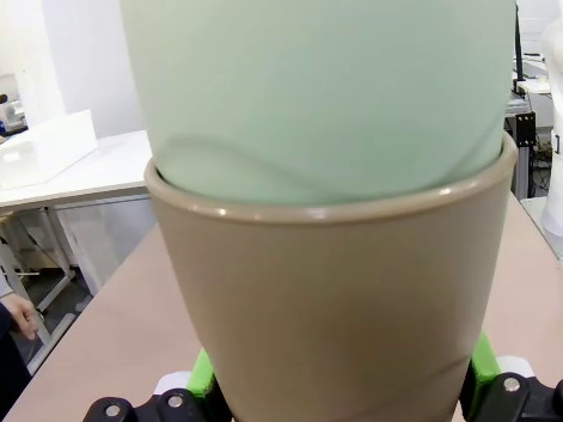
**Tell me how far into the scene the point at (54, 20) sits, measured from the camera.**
1626 mm

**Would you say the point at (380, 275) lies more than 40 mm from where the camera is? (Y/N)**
Y

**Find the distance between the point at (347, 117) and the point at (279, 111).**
10 mm

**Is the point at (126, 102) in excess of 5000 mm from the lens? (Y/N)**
N

